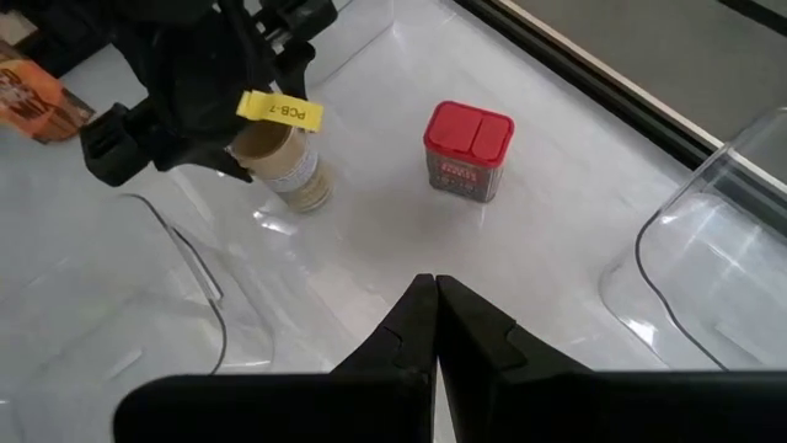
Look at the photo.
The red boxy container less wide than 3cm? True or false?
false
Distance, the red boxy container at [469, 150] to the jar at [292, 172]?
roughly 14.6cm
